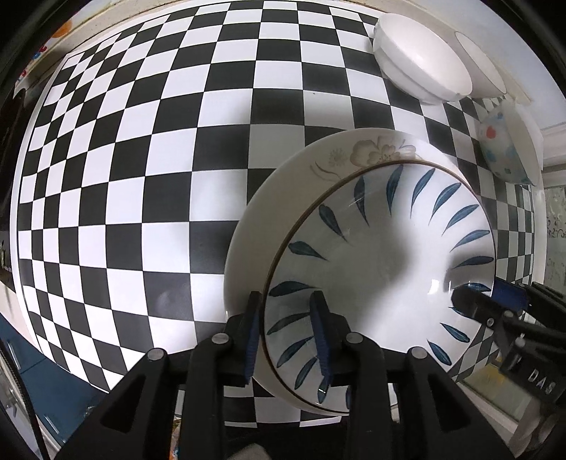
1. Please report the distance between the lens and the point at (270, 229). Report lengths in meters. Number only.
0.105
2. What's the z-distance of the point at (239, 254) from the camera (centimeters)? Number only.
10.6
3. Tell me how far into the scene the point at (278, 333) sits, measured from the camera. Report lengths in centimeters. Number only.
11.4
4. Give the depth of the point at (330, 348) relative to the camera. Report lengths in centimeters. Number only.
7.3
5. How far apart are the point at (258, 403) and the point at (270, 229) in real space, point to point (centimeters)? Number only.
16.0
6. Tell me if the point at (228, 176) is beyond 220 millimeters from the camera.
No
